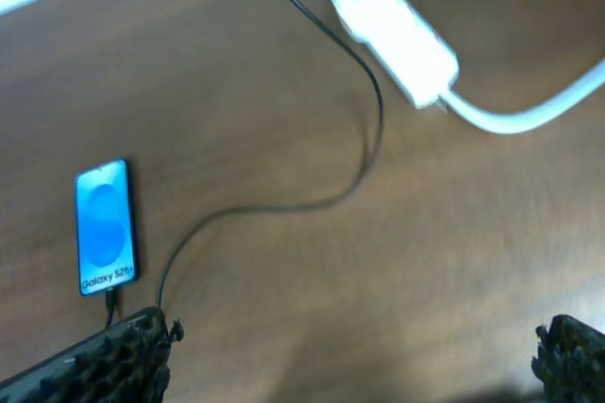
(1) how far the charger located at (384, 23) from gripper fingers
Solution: 42.7 cm.
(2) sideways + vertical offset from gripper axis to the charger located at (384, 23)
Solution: Right by 2.4 cm, then up by 5.3 cm.
